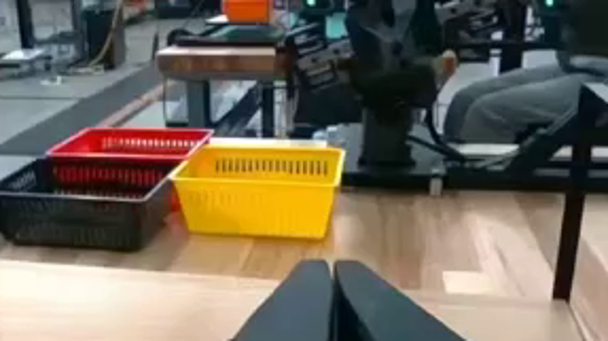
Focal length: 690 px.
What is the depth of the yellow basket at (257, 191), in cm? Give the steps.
True size ≈ 14.3 cm
Edge pixels: (176, 189), (335, 194)
Size in pixels = sqrt((335 - 176)^2 + (194 - 189)^2) = 159 px
Distance from the camera = focal length * true size / size in pixels = 690 * 14.3 / 159 = 62.1 cm
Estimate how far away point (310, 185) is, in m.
0.603
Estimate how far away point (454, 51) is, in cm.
62.2
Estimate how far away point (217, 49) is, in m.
1.756
